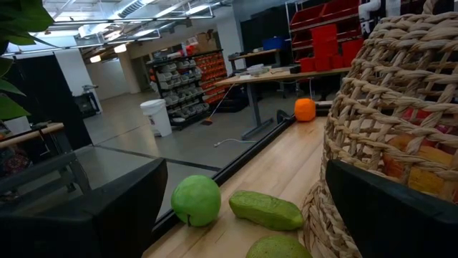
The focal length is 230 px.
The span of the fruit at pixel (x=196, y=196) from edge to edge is 7.9cm.
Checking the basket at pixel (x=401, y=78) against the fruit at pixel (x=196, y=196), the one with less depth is the basket.
